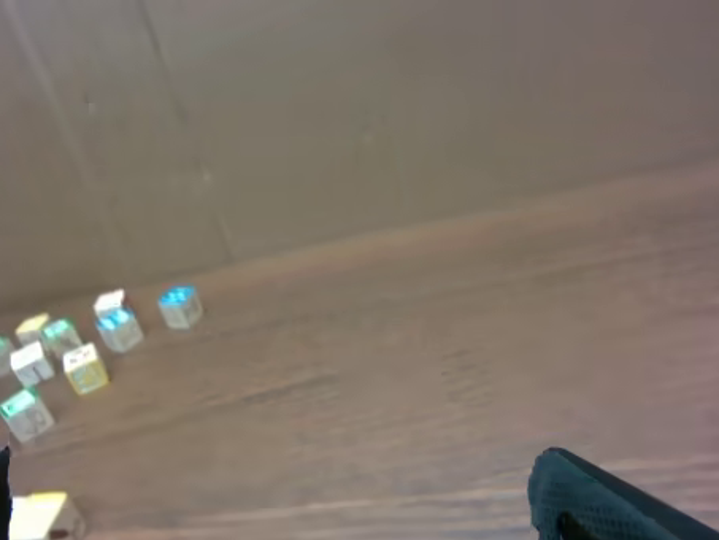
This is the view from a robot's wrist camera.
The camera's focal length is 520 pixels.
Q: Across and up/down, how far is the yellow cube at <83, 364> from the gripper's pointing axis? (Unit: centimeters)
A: Left by 18.4 cm, down by 18.9 cm.
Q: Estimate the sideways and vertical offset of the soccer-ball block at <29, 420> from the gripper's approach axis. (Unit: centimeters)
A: Left by 21.5 cm, down by 21.1 cm.
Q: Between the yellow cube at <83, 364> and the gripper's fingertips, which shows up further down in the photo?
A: The gripper's fingertips.
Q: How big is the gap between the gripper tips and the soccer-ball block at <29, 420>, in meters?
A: 0.405 m.
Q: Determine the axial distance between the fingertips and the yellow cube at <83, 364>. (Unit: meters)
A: 0.320 m.
